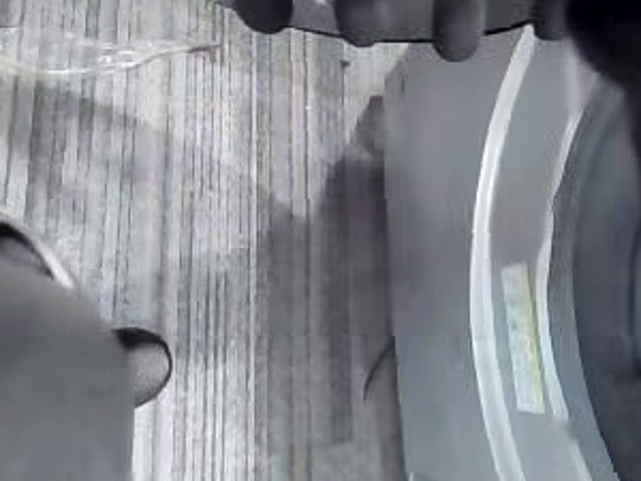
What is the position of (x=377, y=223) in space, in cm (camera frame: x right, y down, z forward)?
(5.8, -1.7, 65.9)

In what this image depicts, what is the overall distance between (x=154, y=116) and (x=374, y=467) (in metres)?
0.39

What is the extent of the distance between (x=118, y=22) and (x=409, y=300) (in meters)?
0.38

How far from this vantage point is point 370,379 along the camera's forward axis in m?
0.63

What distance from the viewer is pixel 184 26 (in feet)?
2.14

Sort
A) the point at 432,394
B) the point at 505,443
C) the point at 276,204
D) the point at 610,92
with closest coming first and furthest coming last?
the point at 610,92
the point at 505,443
the point at 432,394
the point at 276,204

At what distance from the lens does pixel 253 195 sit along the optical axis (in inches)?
25.09

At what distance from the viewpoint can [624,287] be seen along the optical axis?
0.31 metres

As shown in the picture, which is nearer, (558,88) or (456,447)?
(558,88)

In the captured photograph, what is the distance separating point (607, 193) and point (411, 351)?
0.27m

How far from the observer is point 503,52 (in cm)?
36.9

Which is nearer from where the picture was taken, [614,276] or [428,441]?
[614,276]

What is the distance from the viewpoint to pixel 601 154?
0.31m

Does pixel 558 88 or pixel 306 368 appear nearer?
pixel 558 88

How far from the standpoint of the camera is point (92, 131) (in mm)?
613

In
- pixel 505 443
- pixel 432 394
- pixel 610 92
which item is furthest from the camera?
pixel 432 394

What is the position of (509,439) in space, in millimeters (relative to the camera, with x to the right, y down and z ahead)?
(114, 120, 383)

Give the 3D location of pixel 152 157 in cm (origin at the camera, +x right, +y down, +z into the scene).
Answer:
(-15.3, -7.8, 62.2)

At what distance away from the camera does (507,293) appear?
38.5cm

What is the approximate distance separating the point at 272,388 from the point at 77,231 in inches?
8.56

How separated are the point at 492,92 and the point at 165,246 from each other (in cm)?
34.6

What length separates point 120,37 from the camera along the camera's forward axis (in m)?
0.63

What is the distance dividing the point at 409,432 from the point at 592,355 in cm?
27.4
